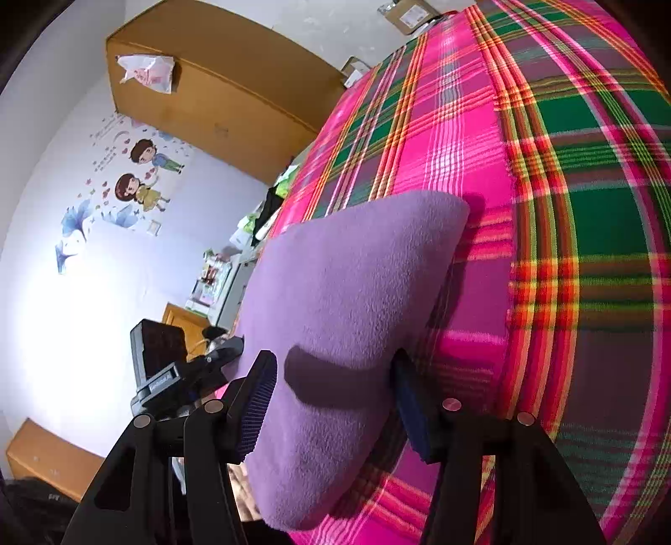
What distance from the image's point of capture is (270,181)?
5.774 feet

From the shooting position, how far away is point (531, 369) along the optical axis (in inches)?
2.97

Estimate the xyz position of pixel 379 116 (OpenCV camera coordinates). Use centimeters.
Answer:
(5.9, -22.8, 28.6)

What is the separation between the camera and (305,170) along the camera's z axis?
0.45 m

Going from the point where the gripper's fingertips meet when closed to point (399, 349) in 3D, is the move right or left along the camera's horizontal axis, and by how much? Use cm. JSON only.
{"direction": "right", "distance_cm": 2.8}

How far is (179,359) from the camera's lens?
0.945 ft

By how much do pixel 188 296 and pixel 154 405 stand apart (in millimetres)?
1587

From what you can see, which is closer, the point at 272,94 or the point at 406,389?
the point at 406,389

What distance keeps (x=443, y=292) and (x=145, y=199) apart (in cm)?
192.6

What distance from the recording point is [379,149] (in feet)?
0.81

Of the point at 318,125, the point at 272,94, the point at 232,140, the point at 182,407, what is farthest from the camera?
the point at 232,140

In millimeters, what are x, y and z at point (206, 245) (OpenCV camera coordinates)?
(-886, -296, 1629)

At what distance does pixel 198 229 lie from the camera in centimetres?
159.0

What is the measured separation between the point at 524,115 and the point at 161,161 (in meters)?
2.02

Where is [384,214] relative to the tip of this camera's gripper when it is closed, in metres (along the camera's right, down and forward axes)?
(0.025, -0.075, 0.003)

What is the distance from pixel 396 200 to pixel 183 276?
5.784 ft

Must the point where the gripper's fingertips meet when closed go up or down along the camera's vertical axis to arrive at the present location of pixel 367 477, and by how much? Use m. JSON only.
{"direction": "down", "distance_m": 0.063}

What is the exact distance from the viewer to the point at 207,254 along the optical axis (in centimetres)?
148.6

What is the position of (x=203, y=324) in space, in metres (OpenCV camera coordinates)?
(-0.821, 0.228, 1.463)

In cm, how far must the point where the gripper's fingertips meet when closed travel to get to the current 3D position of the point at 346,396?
2.4

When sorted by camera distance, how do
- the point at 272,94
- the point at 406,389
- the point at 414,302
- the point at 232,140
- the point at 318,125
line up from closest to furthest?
the point at 406,389 → the point at 414,302 → the point at 272,94 → the point at 318,125 → the point at 232,140

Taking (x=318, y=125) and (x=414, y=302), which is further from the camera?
(x=318, y=125)

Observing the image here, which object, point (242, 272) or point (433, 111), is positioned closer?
point (433, 111)

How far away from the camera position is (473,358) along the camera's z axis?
3.89 inches

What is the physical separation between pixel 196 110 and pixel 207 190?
627 millimetres

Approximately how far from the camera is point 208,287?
4.628 ft

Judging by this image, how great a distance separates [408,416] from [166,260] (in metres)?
1.82
